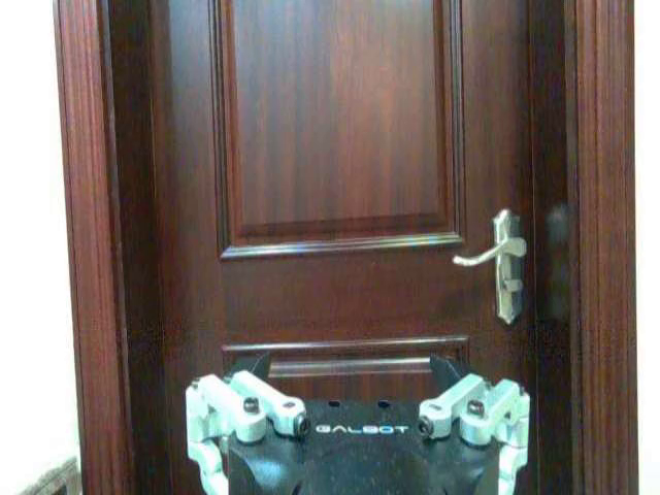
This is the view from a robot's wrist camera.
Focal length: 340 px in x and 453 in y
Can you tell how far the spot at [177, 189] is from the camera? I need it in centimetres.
61.6 centimetres

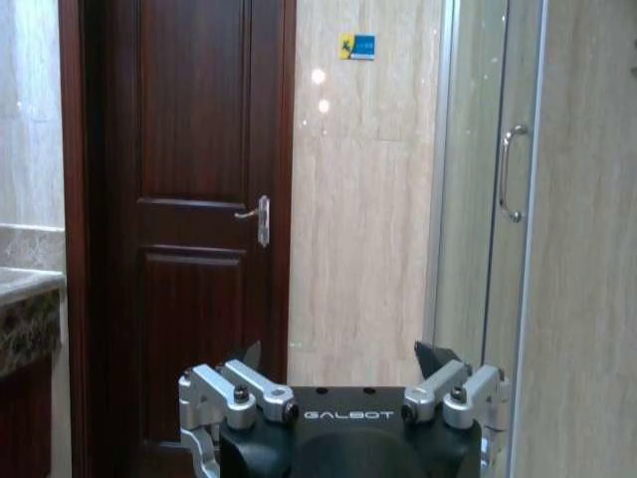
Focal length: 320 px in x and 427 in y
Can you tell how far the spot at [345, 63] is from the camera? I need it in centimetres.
115.2 centimetres

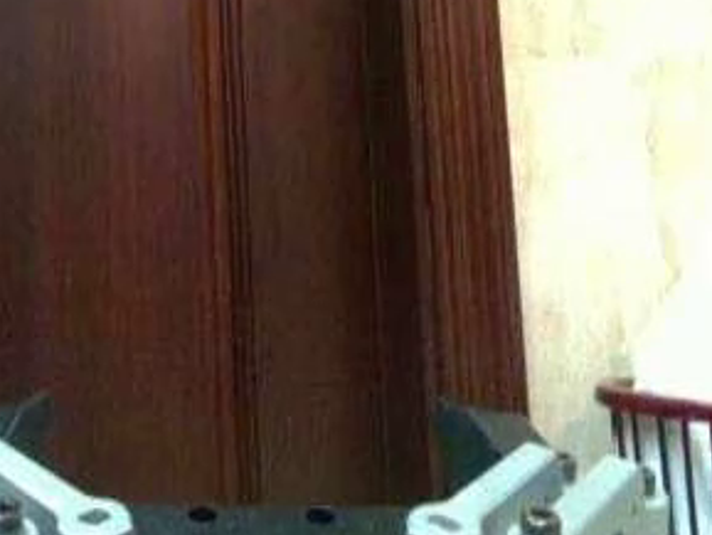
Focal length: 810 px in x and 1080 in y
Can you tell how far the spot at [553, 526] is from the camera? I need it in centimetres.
13.5 centimetres

